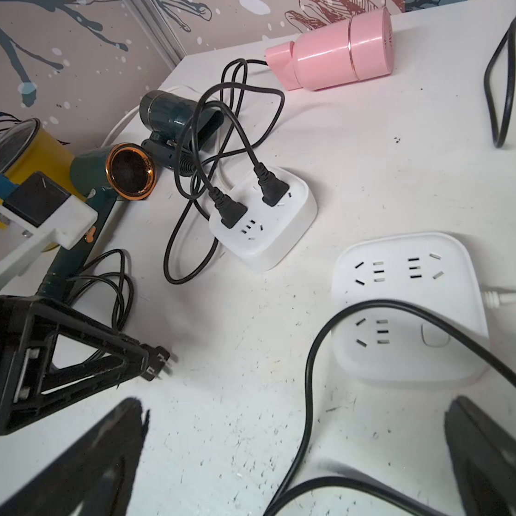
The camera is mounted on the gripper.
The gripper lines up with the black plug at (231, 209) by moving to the left.
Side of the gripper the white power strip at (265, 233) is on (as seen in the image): left
